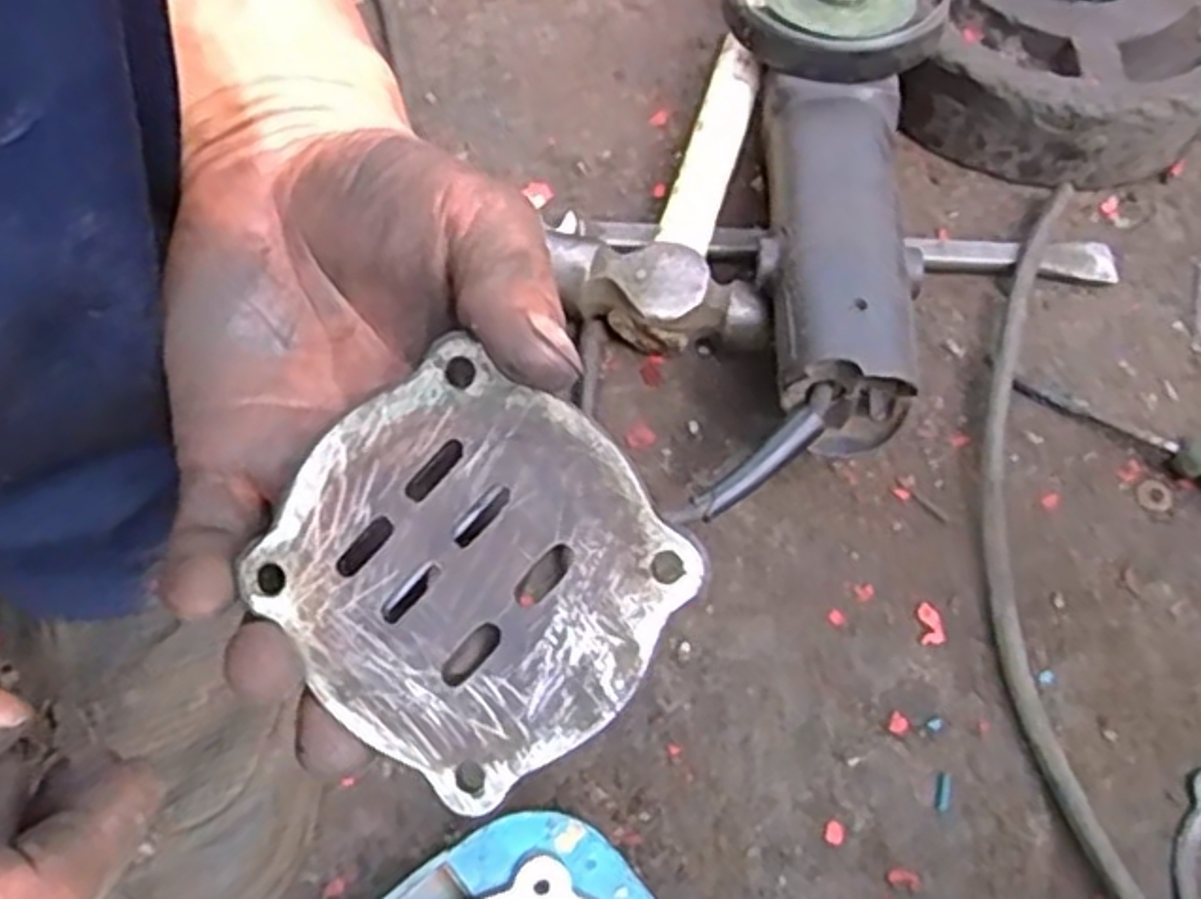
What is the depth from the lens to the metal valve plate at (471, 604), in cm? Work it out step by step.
Edge pixels: (329, 428), (616, 715)
True size parallel to the image plane ~ 8.8 cm
Size in pixels = sqrt((616 - 329)**2 + (715 - 428)**2) = 406 px
Focal length ~ 1090 px
Distance = focal length * true size / size in pixels = 1090 * 8.8 / 406 = 23.6 cm
